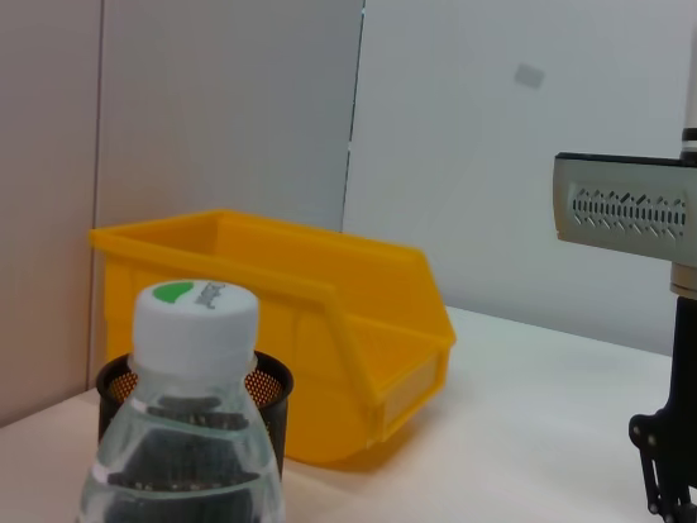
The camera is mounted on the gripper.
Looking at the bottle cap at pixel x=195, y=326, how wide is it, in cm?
It measures about 3.1cm.
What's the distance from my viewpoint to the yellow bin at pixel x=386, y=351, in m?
Depth: 0.568m.
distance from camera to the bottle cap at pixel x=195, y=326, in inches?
About 7.6in from the camera.
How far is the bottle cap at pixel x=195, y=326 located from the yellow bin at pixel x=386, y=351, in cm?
I get 38.3cm.
